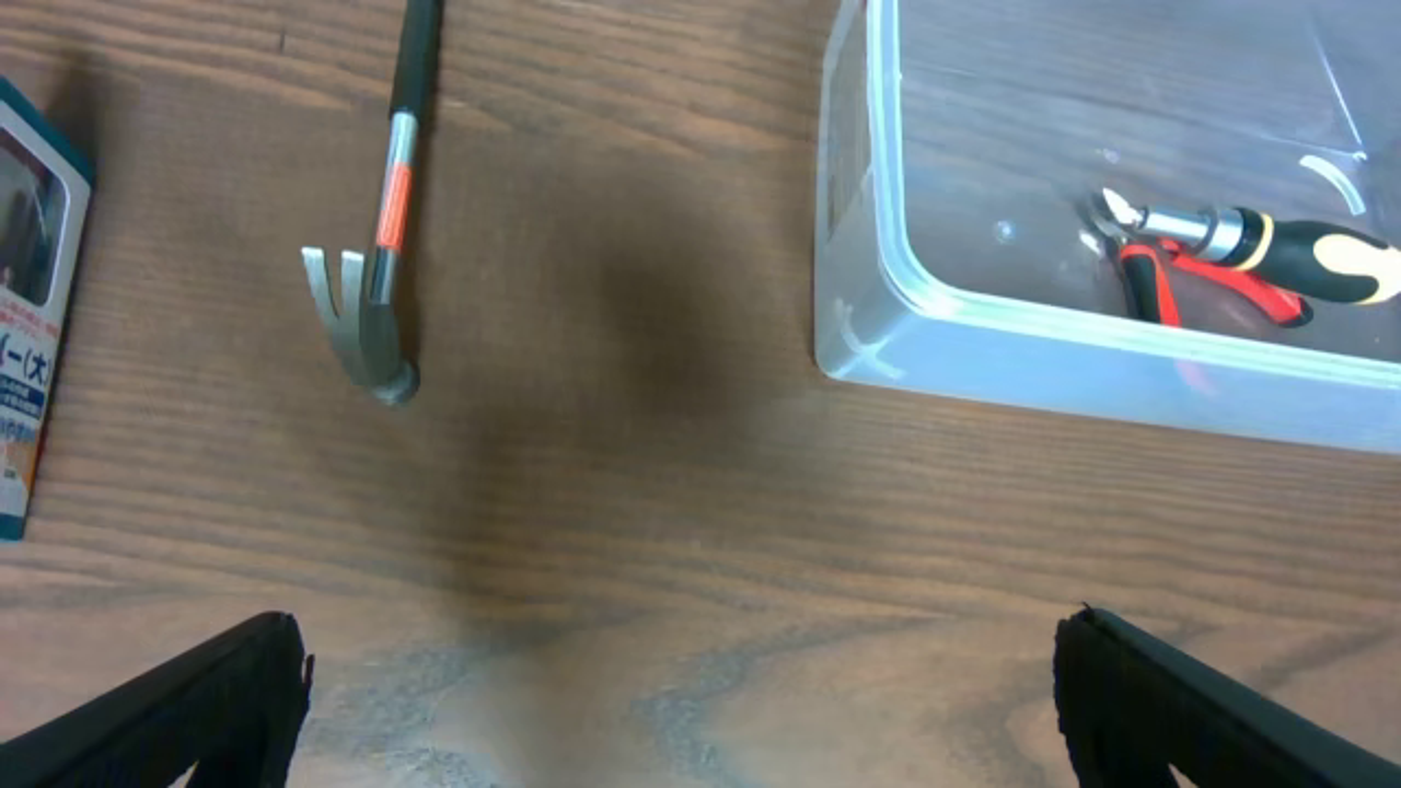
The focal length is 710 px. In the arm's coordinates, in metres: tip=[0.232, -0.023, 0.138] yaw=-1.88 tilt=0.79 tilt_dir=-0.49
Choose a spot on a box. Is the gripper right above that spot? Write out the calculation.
Box: at (47, 174)
Spot straight below the gripper: (618, 636)
Error right in the image ≈ -0.194 m
Error up in the image ≈ 0.140 m
Image right, in the arm's axes = (cos(yaw), sin(yaw)) = (cos(-1.88), sin(-1.88)) = (-0.304, -0.953)
Image up, in the arm's axes = (-sin(yaw), cos(yaw)) = (0.953, -0.304)
Move = error right × image right + error up × image up = -0.194 × (-0.304, -0.953) + 0.140 × (0.953, -0.304) = (0.192, 0.142) m
New position = tip + move = (0.232, -0.023) + (0.192, 0.142) = (0.424, 0.119) m
Length of the move = √(0.192² + 0.142²) = 0.239 m
Lined up (within 0.02 m)? 0.239 ≥ 0.02, so no
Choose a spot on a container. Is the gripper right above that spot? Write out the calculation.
Container: at (1010, 106)
Spot straight below the gripper: (618, 636)
Error right in the image ≈ 0.171 m
Error up in the image ≈ 0.239 m
Image right, in the arm's axes = (cos(yaw), sin(yaw)) = (cos(-1.88), sin(-1.88)) = (-0.304, -0.953)
Image up, in the arm's axes = (-sin(yaw), cos(yaw)) = (0.953, -0.304)
Move = error right × image right + error up × image up = 0.171 × (-0.304, -0.953) + 0.239 × (0.953, -0.304) = (0.176, -0.236) m
New position = tip + move = (0.232, -0.023) + (0.176, -0.236) = (0.408, -0.259) m
Length of the move = √(0.176² + (-0.236)²) = 0.294 m
Lined up (within 0.02 m)? 0.294 ≥ 0.02, so no
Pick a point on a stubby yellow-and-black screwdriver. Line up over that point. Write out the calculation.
Stubby yellow-and-black screwdriver: at (1316, 259)
Spot straight below the gripper: (618, 636)
Error right in the image ≈ 0.274 m
Error up in the image ≈ 0.148 m
Image right, in the arm's axes = (cos(yaw), sin(yaw)) = (cos(-1.88), sin(-1.88)) = (-0.304, -0.953)
Image up, in the arm's axes = (-sin(yaw), cos(yaw)) = (0.953, -0.304)
Move = error right × image right + error up × image up = 0.274 × (-0.304, -0.953) + 0.148 × (0.953, -0.304) = (0.058, -0.306) m
New position = tip + move = (0.232, -0.023) + (0.058, -0.306) = (0.290, -0.329) m
Length of the move = √(0.058² + (-0.306)²) = 0.311 m
Already lined up (within 0.02 m)? 0.311 ≥ 0.02, so no
